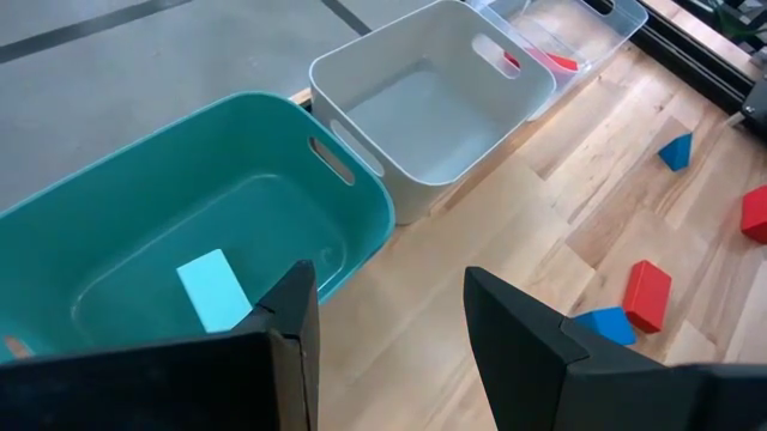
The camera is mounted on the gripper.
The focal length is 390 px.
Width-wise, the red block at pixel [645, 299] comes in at 35mm.
